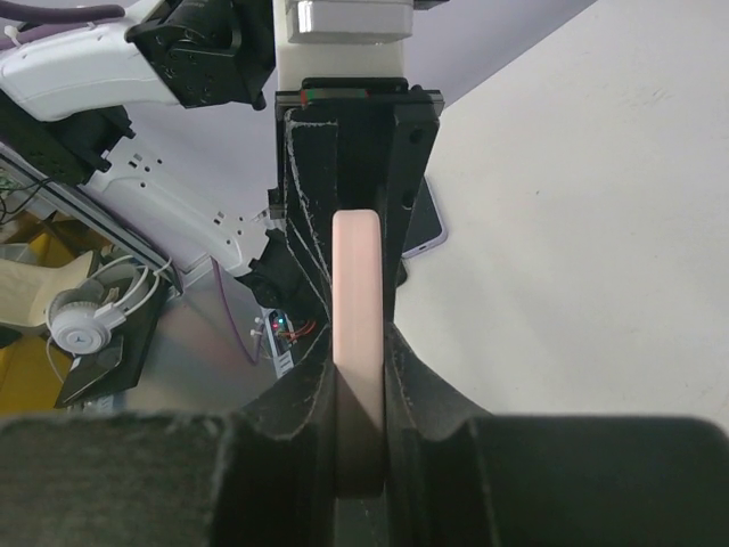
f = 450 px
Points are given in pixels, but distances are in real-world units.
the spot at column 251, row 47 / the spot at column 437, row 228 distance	40 centimetres
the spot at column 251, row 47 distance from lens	27 centimetres
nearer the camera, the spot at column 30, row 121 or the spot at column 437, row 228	The spot at column 30, row 121
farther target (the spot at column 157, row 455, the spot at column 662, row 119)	The spot at column 662, row 119
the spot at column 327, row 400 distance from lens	9 centimetres
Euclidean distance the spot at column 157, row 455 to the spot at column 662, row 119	69 centimetres
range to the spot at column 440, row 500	5 centimetres
